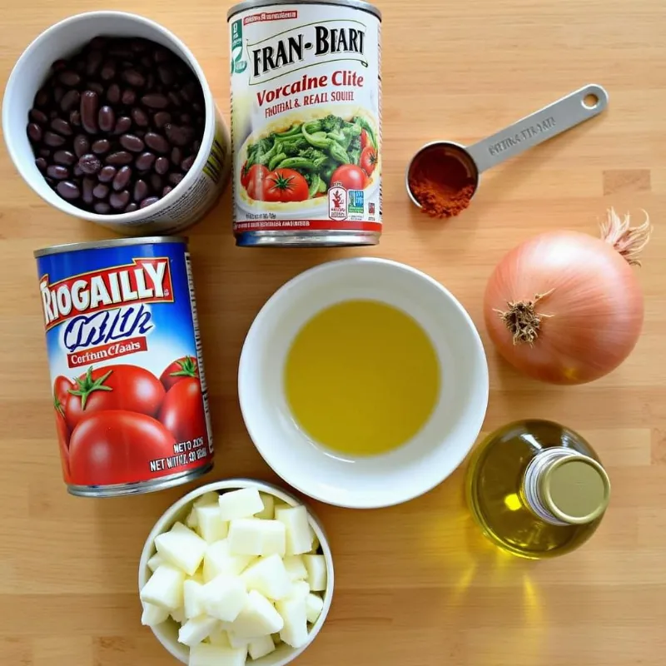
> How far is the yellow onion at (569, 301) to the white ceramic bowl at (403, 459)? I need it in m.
around 0.120 m
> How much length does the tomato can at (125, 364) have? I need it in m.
around 0.114 m
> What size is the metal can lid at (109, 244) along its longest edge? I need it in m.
around 0.067 m
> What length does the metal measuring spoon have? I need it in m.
around 0.112 m
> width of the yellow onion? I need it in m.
around 0.072 m
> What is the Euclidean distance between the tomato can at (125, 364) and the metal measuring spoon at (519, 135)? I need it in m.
around 0.229 m
